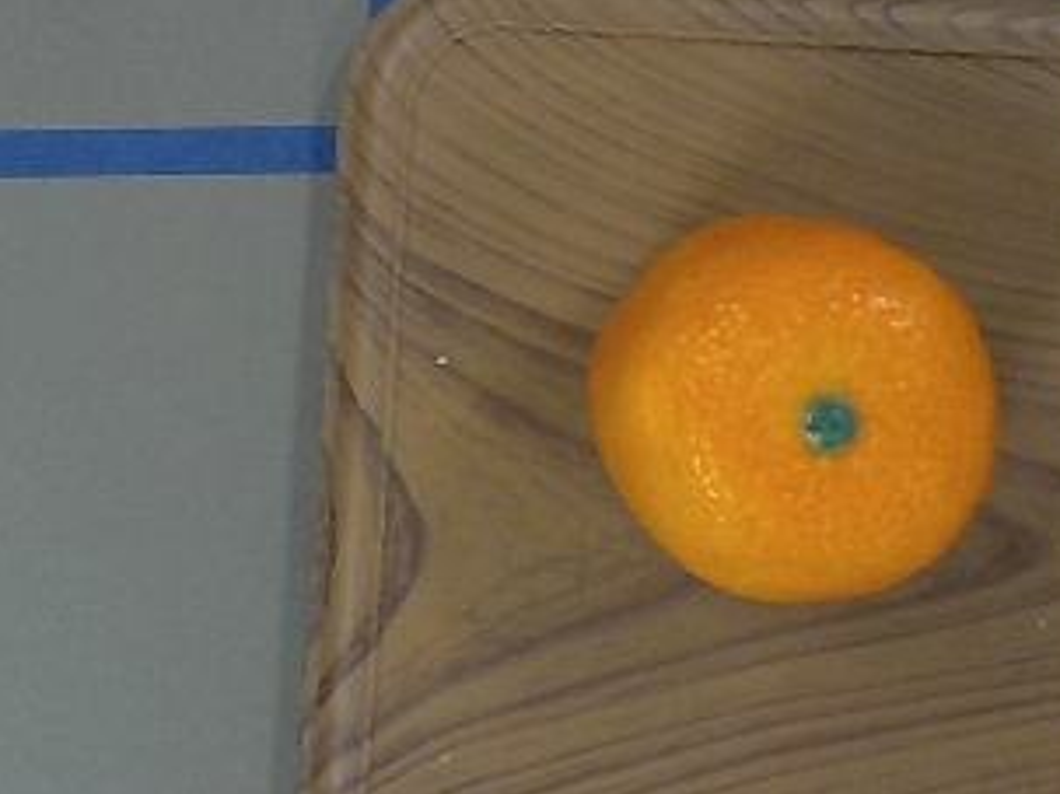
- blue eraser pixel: Not in view
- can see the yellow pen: No
- pixel of the orange: (795, 403)
- lens-to-brown wooden board at (883, 743) distance: 33.1 cm
